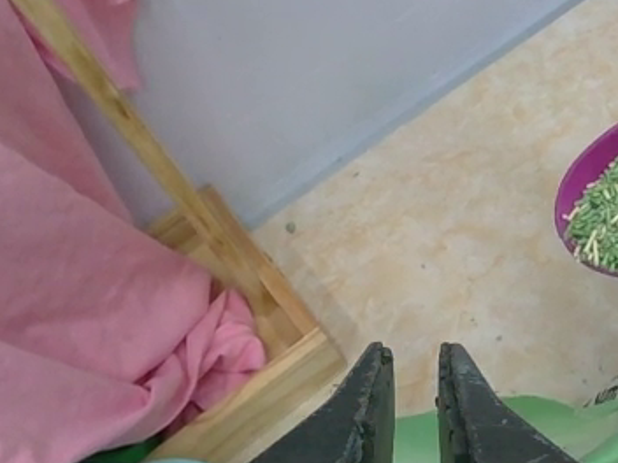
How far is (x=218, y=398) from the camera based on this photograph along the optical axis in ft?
1.911

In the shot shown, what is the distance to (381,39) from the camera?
703mm

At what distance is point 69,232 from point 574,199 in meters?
0.374

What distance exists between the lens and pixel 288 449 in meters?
0.089

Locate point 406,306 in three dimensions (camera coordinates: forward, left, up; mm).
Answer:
(600, -87, -66)

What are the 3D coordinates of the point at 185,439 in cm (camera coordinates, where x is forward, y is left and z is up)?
(53.8, 9.4, -16.1)

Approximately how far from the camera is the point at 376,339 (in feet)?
1.938

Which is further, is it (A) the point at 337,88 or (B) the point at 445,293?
(A) the point at 337,88

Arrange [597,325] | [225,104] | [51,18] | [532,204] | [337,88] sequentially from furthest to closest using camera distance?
1. [337,88]
2. [225,104]
3. [532,204]
4. [597,325]
5. [51,18]

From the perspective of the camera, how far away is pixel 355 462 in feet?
0.277

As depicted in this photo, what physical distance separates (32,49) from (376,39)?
32.7 centimetres

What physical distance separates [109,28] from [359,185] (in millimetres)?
277

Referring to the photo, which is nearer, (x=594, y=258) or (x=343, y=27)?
(x=594, y=258)

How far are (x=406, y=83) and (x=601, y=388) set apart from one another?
0.396 meters

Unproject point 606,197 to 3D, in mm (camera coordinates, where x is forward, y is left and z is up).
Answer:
(222, -101, 12)

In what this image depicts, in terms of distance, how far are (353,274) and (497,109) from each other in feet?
0.778

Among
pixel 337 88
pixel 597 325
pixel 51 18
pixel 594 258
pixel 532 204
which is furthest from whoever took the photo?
pixel 337 88

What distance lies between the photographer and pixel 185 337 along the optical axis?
59.9cm

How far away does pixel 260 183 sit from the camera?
734 millimetres

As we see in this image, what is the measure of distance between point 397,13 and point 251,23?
15.5 centimetres

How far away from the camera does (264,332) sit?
0.623 metres

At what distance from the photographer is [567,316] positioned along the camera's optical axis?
538 millimetres

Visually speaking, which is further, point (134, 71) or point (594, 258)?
point (134, 71)
